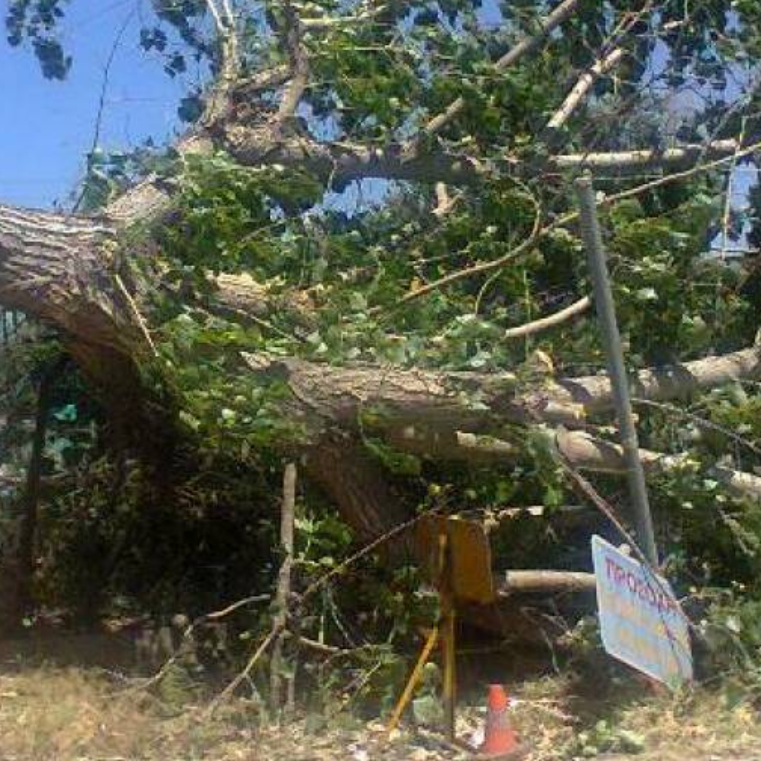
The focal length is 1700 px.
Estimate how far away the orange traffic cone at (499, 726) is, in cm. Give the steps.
Opposite edges: (499, 683), (499, 760)
Actual span ≈ 32.6 cm
Span in pixels = 760 − 683 = 77 px
Depth = focal length × actual span ÷ span in pixels = 1700 × 32.6 ÷ 77 = 719.7 cm
